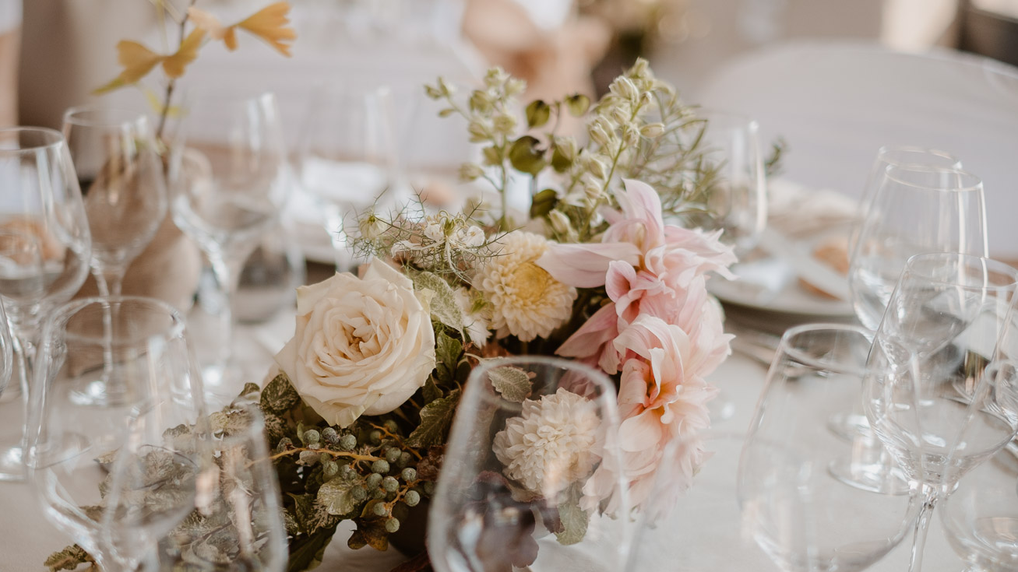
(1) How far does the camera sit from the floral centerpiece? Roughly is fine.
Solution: About 32 inches from the camera.
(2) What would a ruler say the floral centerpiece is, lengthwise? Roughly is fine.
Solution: Roughly 16 inches at its longest.
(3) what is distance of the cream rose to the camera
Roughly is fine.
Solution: Its depth is about 30 inches.
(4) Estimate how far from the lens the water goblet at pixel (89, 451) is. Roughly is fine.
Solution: Approximately 28 inches.
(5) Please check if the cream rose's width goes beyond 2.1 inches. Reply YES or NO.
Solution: YES
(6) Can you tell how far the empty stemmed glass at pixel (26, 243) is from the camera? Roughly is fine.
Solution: About 36 inches from the camera.
